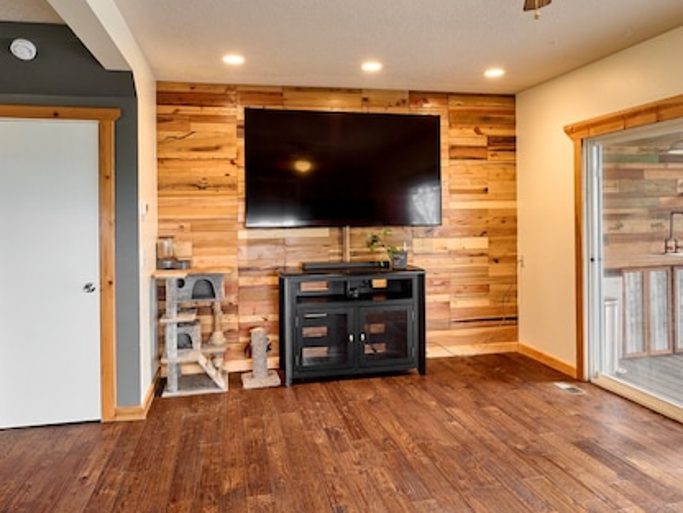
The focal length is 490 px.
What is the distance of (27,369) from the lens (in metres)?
3.19

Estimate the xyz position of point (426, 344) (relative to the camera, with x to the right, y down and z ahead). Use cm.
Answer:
(75, 77, 438)

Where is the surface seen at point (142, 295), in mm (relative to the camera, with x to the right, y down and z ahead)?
(-1364, 257, 3362)

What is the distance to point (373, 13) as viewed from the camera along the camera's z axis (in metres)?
2.74

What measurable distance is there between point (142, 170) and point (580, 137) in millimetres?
3317

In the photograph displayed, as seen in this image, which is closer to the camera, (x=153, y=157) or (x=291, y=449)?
(x=291, y=449)

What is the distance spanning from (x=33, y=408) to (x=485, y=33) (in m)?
3.77

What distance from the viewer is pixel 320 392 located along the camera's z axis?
12.5 ft

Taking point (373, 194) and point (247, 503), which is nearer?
point (247, 503)

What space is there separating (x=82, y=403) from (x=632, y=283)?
3974mm

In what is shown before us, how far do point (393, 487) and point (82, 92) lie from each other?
2972 mm

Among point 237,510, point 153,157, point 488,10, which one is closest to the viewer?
point 237,510

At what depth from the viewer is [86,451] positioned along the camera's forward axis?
113 inches

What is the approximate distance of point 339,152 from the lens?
422 centimetres

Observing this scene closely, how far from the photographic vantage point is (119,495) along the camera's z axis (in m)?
2.42

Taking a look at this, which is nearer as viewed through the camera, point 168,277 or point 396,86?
point 168,277

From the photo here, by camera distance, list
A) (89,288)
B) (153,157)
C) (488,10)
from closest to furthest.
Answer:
(488,10) → (89,288) → (153,157)

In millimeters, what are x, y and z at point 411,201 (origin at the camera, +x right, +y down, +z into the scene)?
(633, -505, 4401)

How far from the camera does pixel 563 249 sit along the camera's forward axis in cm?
412

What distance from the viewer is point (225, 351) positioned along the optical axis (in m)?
4.15

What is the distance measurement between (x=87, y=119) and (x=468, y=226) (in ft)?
10.8

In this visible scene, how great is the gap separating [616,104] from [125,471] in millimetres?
3937

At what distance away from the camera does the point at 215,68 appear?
3687mm
